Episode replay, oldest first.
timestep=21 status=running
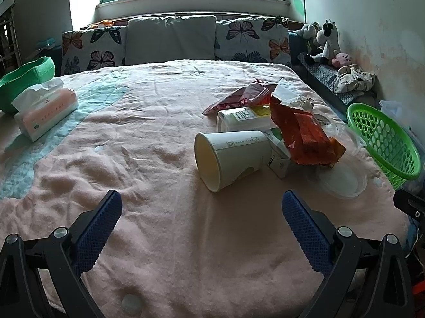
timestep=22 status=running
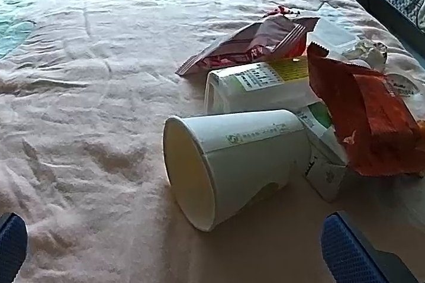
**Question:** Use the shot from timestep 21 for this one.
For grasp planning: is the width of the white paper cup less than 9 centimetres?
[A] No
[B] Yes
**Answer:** B

